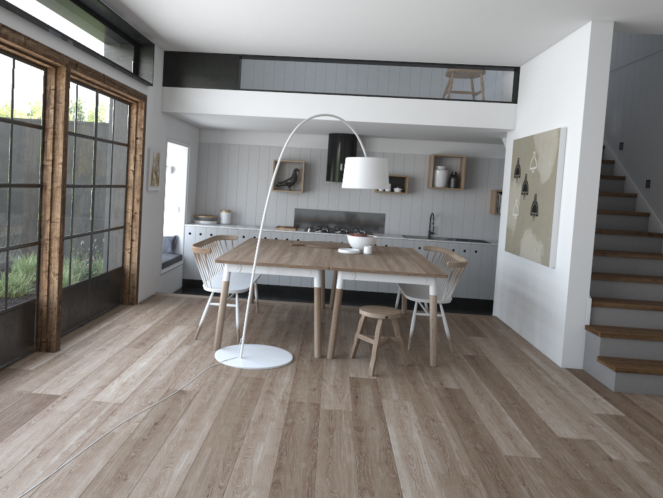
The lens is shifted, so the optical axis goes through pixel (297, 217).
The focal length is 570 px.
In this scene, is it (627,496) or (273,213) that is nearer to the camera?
(627,496)

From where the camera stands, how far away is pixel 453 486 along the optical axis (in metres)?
2.73

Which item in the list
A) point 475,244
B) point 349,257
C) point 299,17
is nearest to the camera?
point 299,17

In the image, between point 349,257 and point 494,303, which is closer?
point 349,257

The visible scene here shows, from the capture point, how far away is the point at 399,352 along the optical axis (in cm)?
494

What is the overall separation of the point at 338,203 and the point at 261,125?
1.74m

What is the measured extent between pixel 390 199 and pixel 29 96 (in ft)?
18.0

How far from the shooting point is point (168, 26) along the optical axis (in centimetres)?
553

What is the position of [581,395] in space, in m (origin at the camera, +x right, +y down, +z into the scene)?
(2.04, 1.27, 4.10)

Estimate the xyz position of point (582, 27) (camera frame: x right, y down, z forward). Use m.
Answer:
(2.37, -1.59, 4.78)

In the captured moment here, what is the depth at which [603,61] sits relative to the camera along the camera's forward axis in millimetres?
4622

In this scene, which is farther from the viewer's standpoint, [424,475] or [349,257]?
[349,257]

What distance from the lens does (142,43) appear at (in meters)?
6.01

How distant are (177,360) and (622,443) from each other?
301cm

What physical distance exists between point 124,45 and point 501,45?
371 centimetres

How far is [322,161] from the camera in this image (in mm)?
8459

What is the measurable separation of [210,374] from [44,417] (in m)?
1.19

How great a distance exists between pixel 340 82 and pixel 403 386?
3.74m

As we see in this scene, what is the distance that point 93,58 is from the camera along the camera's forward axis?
187 inches

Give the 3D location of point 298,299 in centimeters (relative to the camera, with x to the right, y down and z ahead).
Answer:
(0, 109, 767)

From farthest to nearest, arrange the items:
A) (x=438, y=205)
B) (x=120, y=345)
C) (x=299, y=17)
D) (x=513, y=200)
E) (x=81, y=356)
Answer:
(x=438, y=205), (x=513, y=200), (x=299, y=17), (x=120, y=345), (x=81, y=356)

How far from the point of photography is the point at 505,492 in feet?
8.85

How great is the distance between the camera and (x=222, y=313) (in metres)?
4.69
